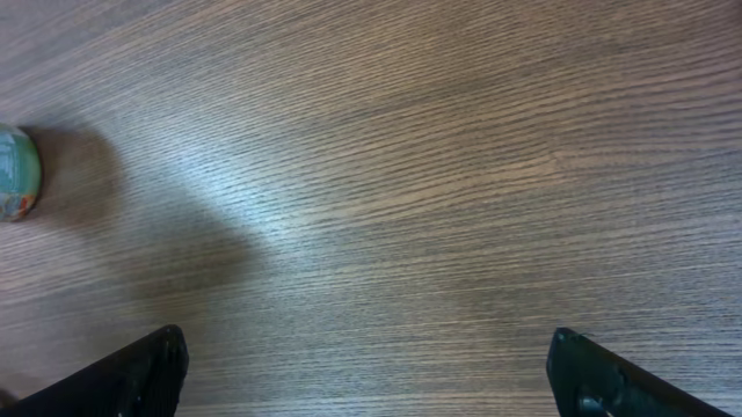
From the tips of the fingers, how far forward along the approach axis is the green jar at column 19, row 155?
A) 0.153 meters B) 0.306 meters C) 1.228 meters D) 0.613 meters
A) 0.153 meters
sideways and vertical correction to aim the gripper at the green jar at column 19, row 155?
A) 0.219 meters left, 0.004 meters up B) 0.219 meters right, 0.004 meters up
A) 0.219 meters left, 0.004 meters up
